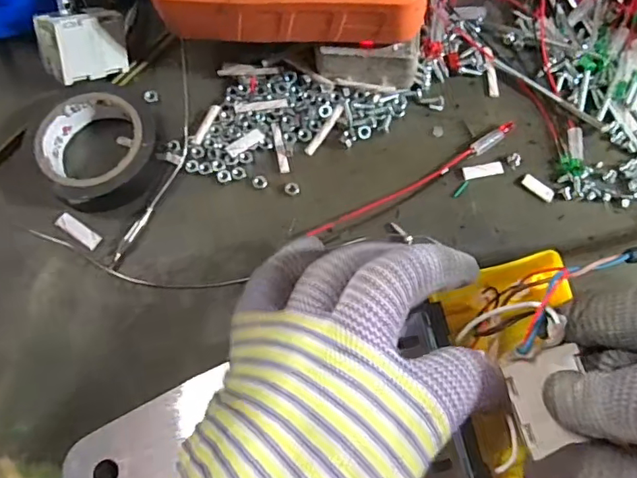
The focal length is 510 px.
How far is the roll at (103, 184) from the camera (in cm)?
25.6
